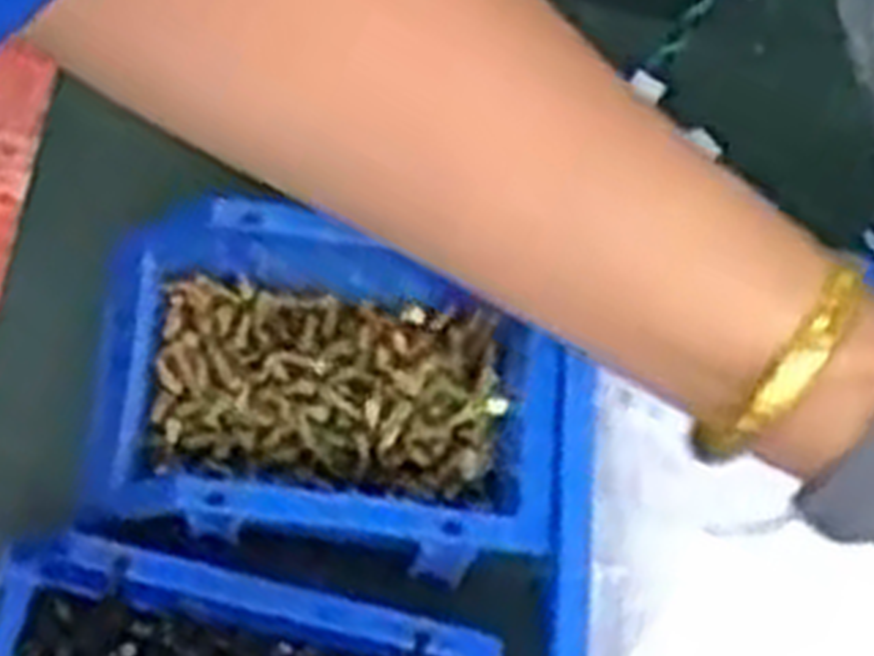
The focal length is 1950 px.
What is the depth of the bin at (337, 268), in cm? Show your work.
Opposite edges: (96, 351), (560, 428)
True size ≈ 15.7 cm
Size in the image = √((560 − 96)² + (428 − 351)²) = 470 px
Distance = focal length × true size / size in the image = 1950 × 15.7 / 470 = 65.1 cm
